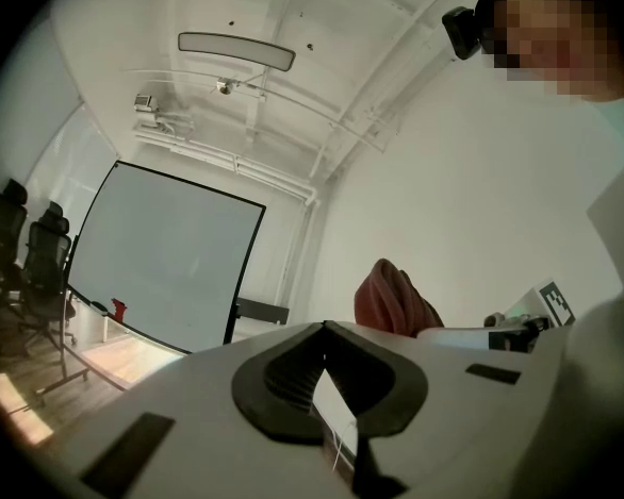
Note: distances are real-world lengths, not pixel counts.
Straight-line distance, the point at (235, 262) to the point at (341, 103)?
~2.34 m

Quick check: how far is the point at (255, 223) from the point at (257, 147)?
~2.50 m

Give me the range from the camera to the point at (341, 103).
~1.68 m

